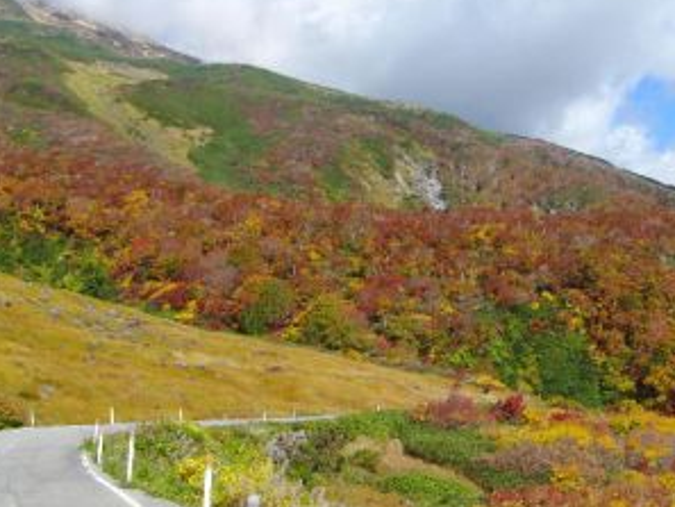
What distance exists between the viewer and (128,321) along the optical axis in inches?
2695

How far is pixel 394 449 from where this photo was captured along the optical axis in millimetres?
38862

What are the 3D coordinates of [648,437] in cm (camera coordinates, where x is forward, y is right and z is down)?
(3900, 1330, 788)

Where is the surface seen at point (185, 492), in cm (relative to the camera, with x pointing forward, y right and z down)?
(1914, -311, 491)

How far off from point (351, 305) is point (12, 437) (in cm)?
4819

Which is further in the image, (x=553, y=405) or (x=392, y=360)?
(x=392, y=360)

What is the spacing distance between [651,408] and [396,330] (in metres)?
20.9

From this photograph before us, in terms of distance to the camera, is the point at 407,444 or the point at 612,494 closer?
the point at 612,494

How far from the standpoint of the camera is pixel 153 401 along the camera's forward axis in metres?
49.2

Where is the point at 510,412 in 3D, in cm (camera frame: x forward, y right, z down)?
(4481, 841, 776)

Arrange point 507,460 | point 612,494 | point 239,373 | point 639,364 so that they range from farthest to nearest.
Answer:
1. point 639,364
2. point 239,373
3. point 507,460
4. point 612,494

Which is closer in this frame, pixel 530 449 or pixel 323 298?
pixel 530 449

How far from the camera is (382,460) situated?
122 feet

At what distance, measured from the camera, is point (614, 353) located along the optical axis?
70.8m

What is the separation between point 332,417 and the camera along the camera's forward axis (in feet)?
142

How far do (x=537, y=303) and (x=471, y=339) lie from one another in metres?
6.68

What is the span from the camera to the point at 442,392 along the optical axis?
59255mm

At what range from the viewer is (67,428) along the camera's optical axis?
124ft

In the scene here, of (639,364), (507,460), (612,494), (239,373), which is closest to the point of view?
(612,494)

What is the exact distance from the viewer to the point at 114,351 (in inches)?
2290

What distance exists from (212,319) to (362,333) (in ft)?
43.5

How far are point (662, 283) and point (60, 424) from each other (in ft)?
168

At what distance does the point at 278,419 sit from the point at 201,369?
16.5 metres
